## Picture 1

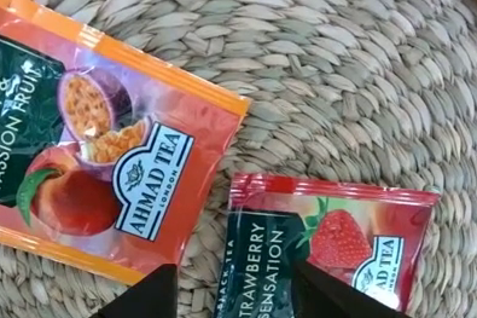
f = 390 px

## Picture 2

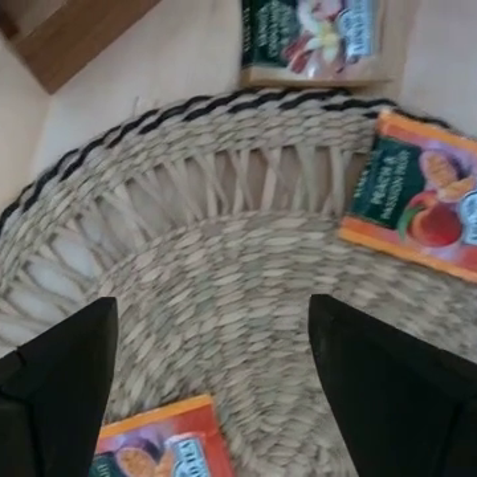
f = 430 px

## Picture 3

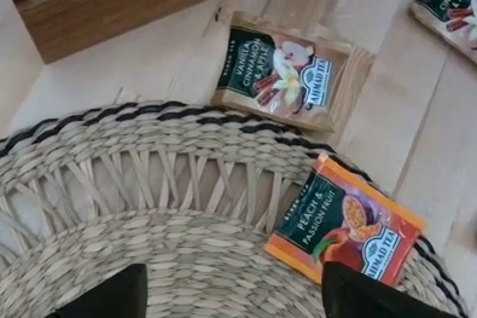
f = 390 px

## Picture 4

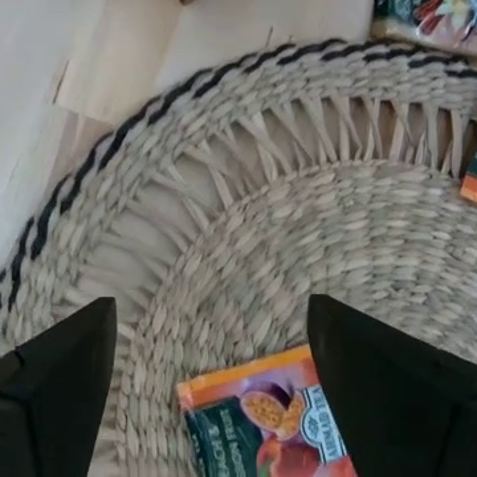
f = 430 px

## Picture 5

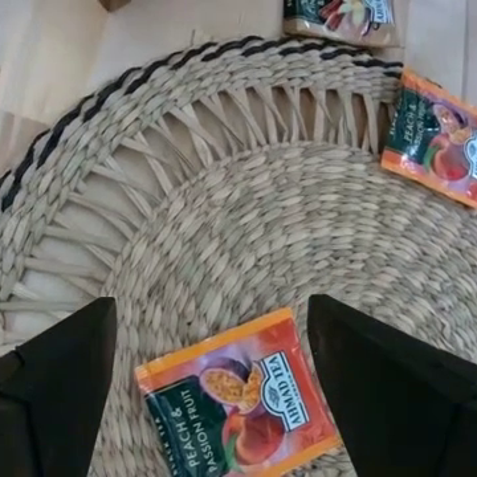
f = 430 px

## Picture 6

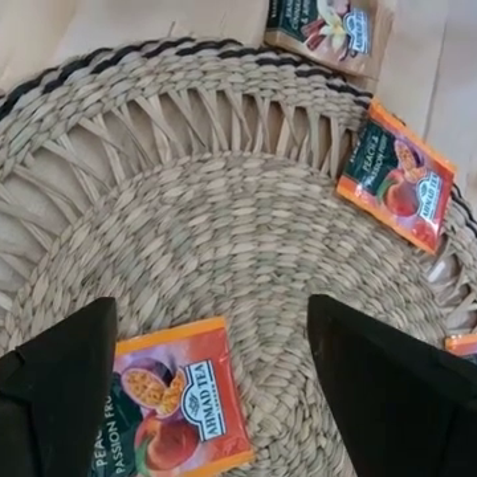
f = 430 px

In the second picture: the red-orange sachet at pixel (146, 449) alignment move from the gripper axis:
2 cm to the left and 10 cm down
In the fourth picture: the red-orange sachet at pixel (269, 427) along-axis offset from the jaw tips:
5 cm
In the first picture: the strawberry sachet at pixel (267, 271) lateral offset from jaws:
1 cm to the right
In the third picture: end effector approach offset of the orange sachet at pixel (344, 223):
11 cm
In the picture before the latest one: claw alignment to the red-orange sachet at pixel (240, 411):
2 cm to the right and 7 cm down
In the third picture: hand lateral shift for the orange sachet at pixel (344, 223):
7 cm to the right
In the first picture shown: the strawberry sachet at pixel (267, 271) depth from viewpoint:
13 cm
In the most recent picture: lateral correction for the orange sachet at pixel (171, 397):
left
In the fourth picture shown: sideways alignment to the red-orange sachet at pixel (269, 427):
3 cm to the right
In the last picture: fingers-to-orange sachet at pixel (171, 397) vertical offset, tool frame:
7 cm down
